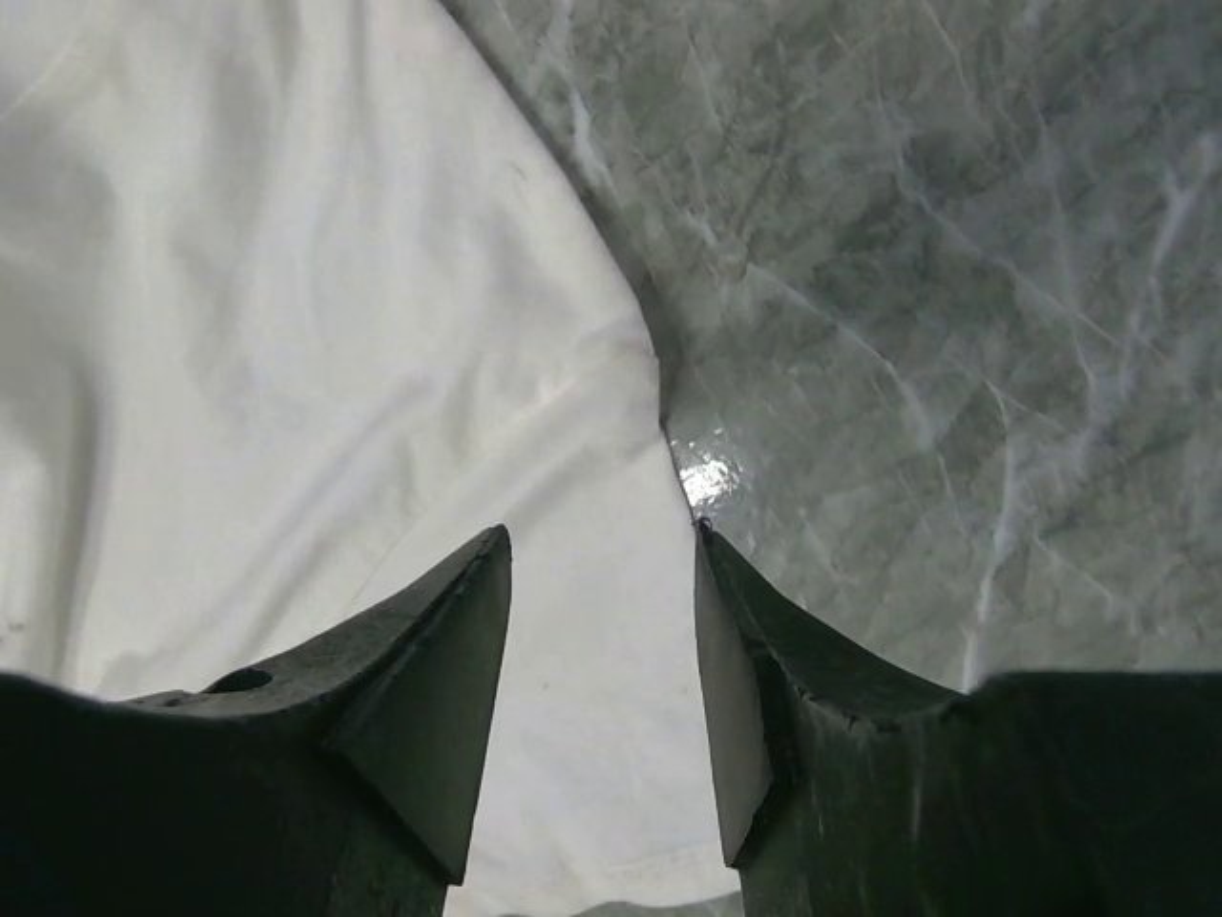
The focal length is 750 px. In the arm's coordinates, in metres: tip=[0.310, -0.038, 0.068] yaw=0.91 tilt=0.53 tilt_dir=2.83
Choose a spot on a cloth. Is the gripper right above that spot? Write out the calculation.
Cloth: at (325, 333)
Spot straight below the gripper: (651, 444)
Error right in the picture ~ -0.091 m
Error up in the picture ~ 0.028 m
Picture right, in the arm's axes = (cos(yaw), sin(yaw)) = (cos(0.91), sin(0.91)) = (0.614, 0.790)
Picture up, in the arm's axes = (-sin(yaw), cos(yaw)) = (-0.790, 0.614)
Move = error right * picture right + error up * picture up = -0.091 * (0.614, 0.790) + 0.028 * (-0.790, 0.614) = (-0.078, -0.055) m
Target = tip + move = (0.310, -0.038) + (-0.078, -0.055) = (0.232, -0.093) m
Length of the move = sqrt((-0.078)**2 + (-0.055)**2) = 0.095 m
Lined up (within 0.02 m)? 0.095 >= 0.02, so no
